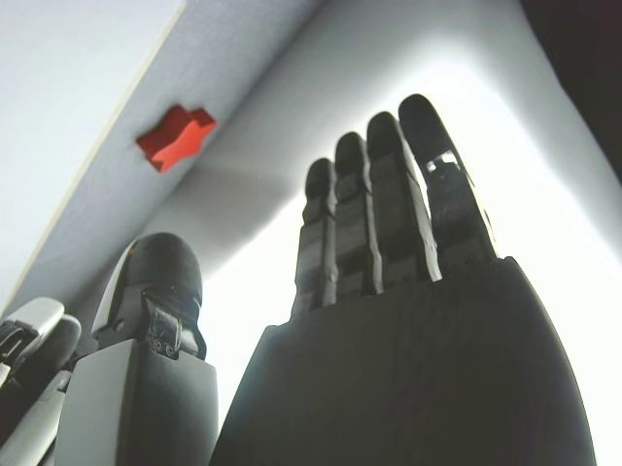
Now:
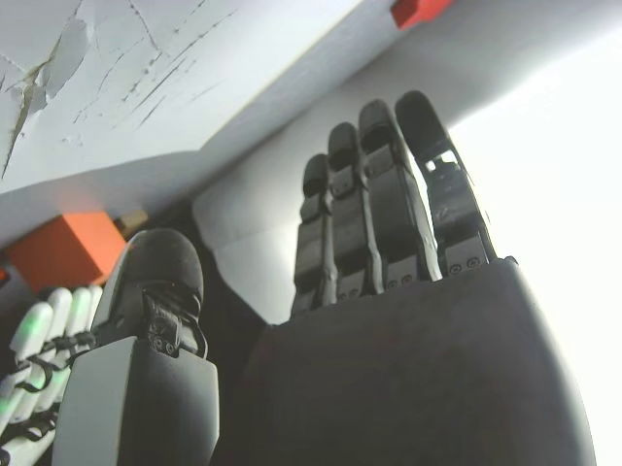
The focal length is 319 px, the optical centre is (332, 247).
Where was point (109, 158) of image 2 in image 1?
out of view
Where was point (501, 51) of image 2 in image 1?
[282, 157]
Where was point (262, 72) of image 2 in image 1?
[13, 255]
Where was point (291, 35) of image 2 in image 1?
[13, 231]
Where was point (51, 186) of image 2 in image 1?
out of view
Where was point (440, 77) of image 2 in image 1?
[246, 182]
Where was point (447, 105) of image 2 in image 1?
[261, 203]
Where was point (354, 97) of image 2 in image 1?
[181, 209]
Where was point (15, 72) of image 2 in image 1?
out of view
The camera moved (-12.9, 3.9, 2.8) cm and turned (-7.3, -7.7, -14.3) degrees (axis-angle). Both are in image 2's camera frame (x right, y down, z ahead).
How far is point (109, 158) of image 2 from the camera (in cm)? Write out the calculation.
Match in image 1: out of view, so can't triangulate
Depth ~ 19.5 cm
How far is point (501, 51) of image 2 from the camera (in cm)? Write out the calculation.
Match in image 1: (282, 157)
Lens distortion: small
Without the rotation = (282, 157) rotated by (7.3, 7.7, 14.3) degrees = (353, 108)
Parallax in x = 353 - 501 = -148 px
Pixels from centre = 353 - 332 = 21 px
Depth = (focal length * move right - pixels from centre * move ahead) / parallax = (319 * (-12.9) - 21 * 2.8) / (-148) = (-4115.1 - 58.8) / (-148) = -4173.9 / (-148) = 28.2 cm
